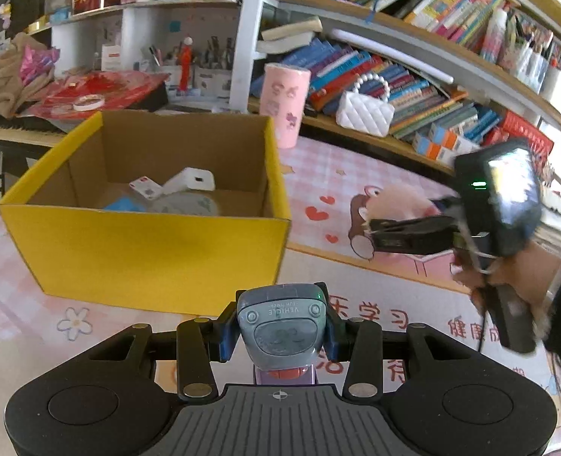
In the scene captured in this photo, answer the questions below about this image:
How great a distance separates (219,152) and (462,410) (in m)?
0.365

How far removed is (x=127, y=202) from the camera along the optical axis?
30.6 cm

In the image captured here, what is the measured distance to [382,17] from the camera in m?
0.433

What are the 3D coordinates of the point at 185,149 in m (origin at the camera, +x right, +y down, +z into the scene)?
(-0.125, -0.105, 0.350)

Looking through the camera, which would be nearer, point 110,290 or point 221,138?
point 110,290

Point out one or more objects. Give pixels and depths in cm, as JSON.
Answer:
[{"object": "worktop", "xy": [356, 175], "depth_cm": 51.9}, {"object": "small card", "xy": [144, 186], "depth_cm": 34.7}, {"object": "yellow box", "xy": [144, 251], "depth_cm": 18.2}, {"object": "shelf", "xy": [394, 145], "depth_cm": 60.3}, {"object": "small grey toy", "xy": [281, 324], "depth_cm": 10.8}]

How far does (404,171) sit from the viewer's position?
23.24 inches

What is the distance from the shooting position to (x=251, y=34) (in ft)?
1.655

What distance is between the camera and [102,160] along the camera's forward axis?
1.090 ft

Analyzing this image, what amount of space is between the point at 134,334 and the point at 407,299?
300mm

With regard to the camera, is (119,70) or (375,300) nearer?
(375,300)

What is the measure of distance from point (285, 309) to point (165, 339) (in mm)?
48

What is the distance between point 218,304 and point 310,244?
15.3cm

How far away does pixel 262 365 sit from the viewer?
11.3 centimetres

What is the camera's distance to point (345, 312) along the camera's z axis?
0.899ft

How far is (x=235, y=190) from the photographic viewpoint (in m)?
0.402

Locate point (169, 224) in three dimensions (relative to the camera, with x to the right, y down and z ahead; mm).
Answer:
(-70, -3, 168)

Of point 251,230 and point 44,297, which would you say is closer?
point 251,230
